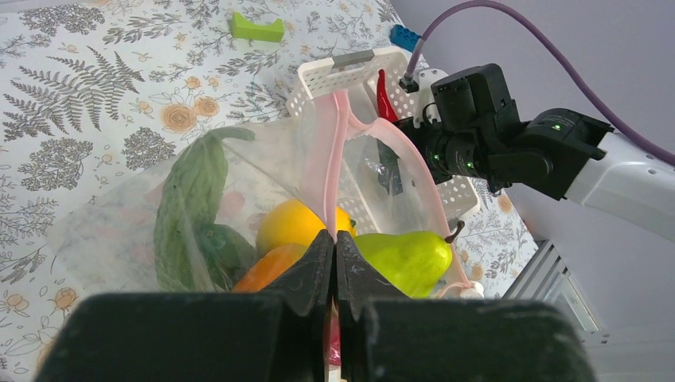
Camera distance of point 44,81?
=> about 38.5 centimeters
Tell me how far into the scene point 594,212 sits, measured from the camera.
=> about 65.9 centimeters
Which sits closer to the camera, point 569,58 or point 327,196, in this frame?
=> point 327,196
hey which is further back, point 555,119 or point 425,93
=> point 425,93
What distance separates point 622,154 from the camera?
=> about 28.9 centimeters
